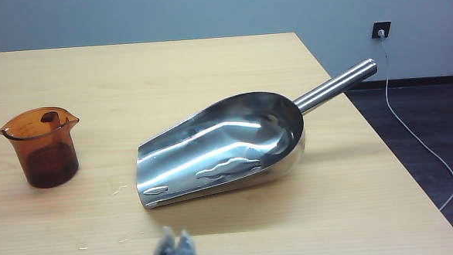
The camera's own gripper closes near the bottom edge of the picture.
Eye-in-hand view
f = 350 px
**If the end effector travels 10cm straight along where it's pointed, does it stop short of the steel scoop located at x=225, y=144? (Y/N)**
Y

**If the end effector travels 12cm straight along where it's pointed, does it stop short of the cup located at x=40, y=146? (Y/N)**
Y

**How far should you strafe to line up with the steel scoop located at x=225, y=144, in cm? A rough figure will do.**
For the steel scoop located at x=225, y=144: 2cm to the right.

**Can you see if the cup located at x=40, y=146 is left of the fingertips? (Y/N)**
Y

